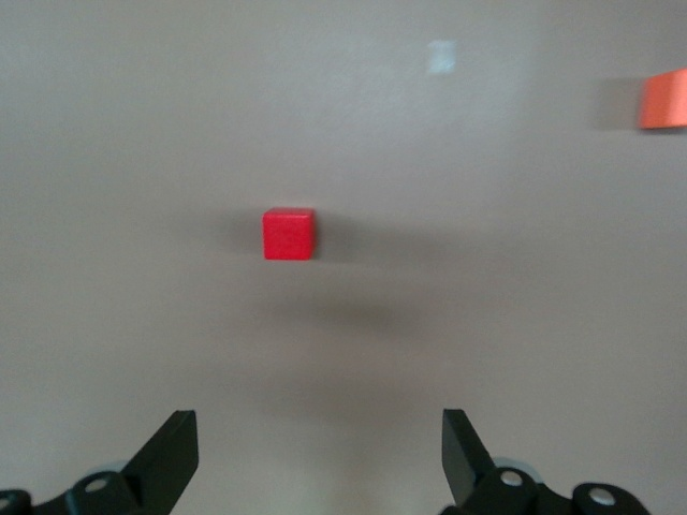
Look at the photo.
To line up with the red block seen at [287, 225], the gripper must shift left.
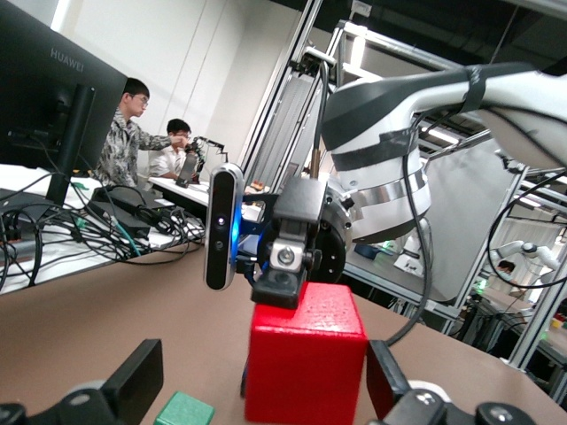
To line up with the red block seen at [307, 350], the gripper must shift right.
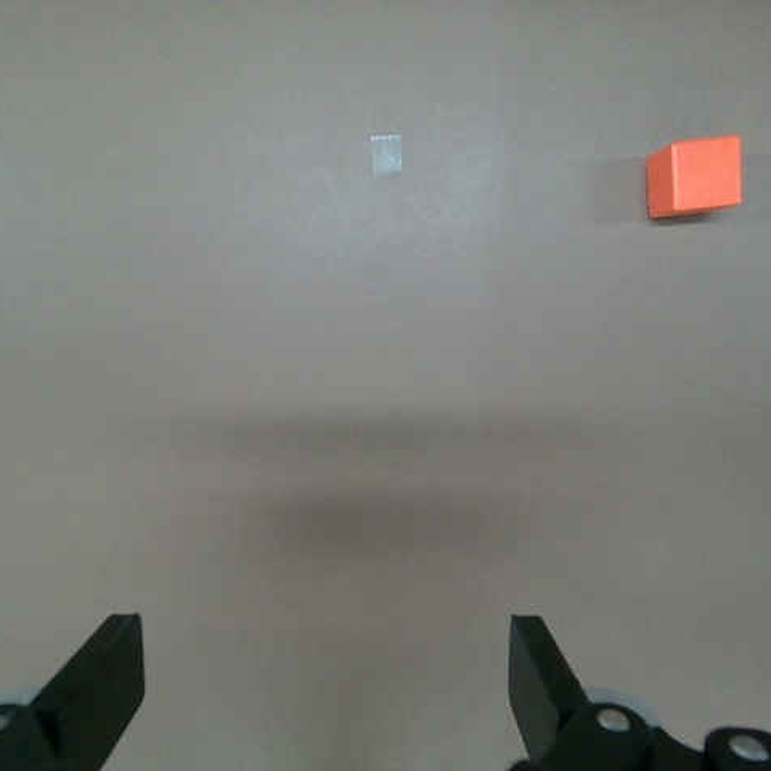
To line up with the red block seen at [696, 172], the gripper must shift right.
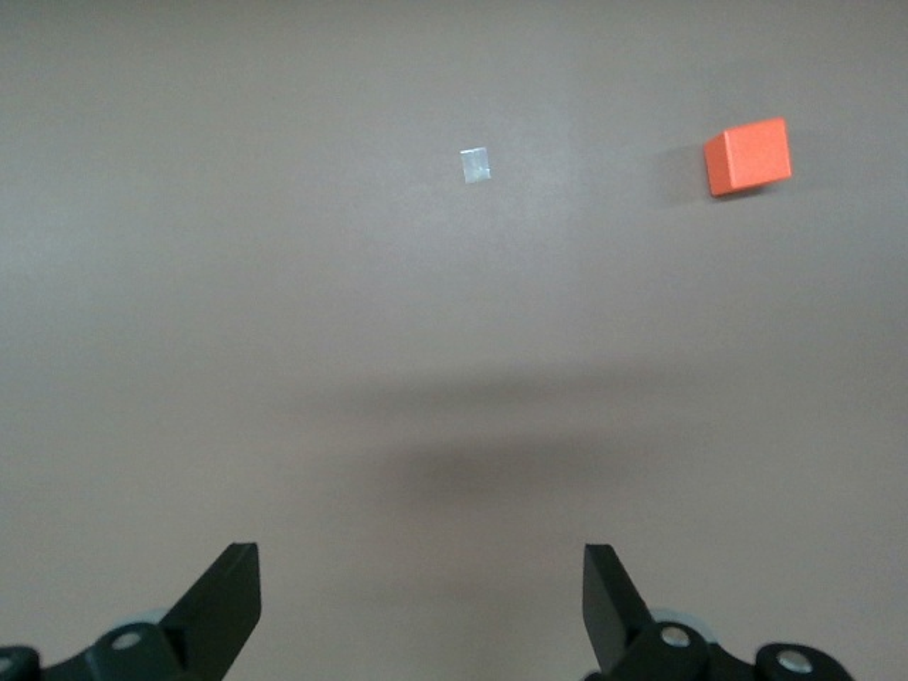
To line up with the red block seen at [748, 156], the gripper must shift right.
